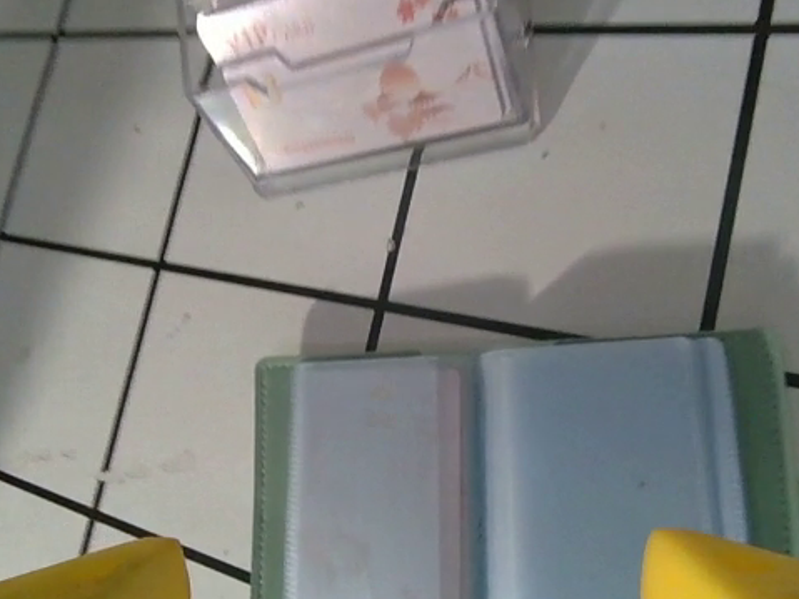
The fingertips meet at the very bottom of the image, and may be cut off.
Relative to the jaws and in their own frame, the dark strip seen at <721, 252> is 89 millimetres right, 9 millimetres up and 107 millimetres forward.
